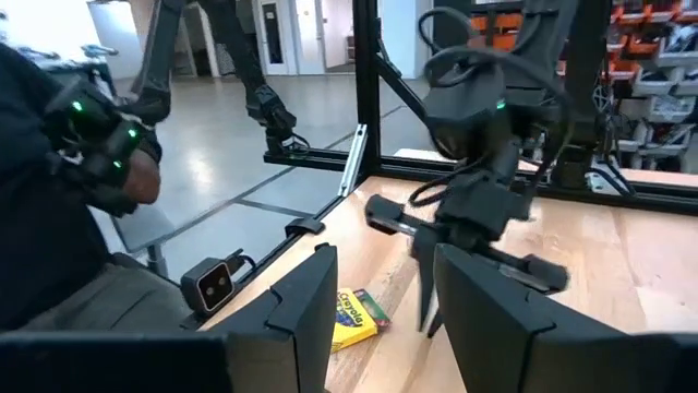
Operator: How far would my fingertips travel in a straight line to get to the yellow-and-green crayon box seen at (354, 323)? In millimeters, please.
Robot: Approx. 270 millimeters.
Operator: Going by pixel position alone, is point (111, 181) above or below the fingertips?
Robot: Above.
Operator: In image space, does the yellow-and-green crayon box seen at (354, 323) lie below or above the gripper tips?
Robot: Below.
